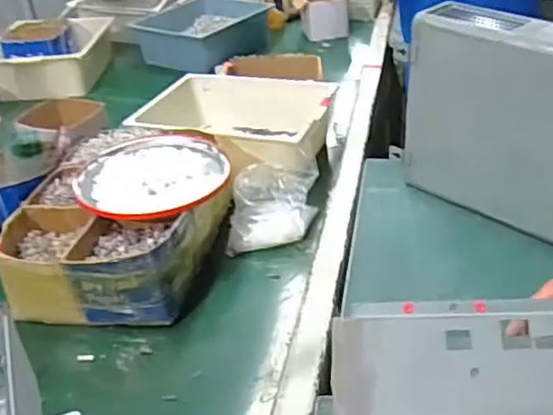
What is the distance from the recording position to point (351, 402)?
0.408 metres

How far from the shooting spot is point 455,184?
104.4 cm

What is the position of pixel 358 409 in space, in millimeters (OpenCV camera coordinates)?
(55, 137, 405)

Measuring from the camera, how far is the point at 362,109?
1348 millimetres

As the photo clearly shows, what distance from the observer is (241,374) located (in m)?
0.778

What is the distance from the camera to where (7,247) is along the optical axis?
2.888ft

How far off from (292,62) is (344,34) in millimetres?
403

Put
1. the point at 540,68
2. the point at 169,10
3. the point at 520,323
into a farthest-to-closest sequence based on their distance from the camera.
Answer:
1. the point at 169,10
2. the point at 540,68
3. the point at 520,323

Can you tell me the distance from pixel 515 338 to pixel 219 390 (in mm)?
450

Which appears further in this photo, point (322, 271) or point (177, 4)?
point (177, 4)

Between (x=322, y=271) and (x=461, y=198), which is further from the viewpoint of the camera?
(x=461, y=198)

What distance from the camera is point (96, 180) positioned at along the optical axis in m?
0.962

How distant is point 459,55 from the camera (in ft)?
3.021

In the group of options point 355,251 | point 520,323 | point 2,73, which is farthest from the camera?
point 2,73

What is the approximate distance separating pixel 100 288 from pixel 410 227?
19.05 inches

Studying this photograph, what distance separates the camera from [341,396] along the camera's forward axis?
1.349ft

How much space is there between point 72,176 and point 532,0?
44.09 inches

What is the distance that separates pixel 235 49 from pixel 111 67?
37.4 cm

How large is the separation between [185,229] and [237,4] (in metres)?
1.106

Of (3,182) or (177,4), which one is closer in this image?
(3,182)

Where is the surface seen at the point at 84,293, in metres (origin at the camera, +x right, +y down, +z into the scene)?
(-0.258, 0.117, 0.842)

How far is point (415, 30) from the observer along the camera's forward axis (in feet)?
3.078

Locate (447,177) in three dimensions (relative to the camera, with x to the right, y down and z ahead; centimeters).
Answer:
(29.7, -5.2, 104.6)
